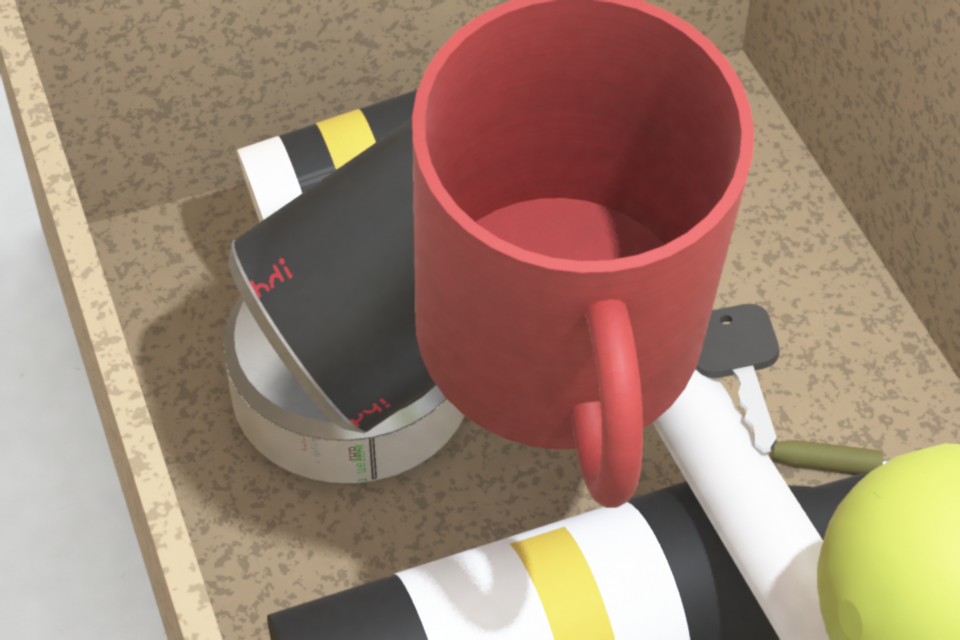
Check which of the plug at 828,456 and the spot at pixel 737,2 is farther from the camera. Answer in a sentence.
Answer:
Between the plug at 828,456 and the spot at pixel 737,2, the object deeper in the scene is the spot at pixel 737,2.
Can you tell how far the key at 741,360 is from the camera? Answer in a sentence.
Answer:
In this image, the depth of the key at 741,360 is roughly 22.9 in.
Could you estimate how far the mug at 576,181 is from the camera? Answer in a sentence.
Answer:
In this image, the depth of the mug at 576,181 is roughly 21.6 in.
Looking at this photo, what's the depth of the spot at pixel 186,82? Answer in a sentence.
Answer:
The z-distance from the camera to the spot at pixel 186,82 is 27.1 in.
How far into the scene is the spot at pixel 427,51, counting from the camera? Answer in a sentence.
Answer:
The spot at pixel 427,51 has a depth from the camera of 28.3 in.
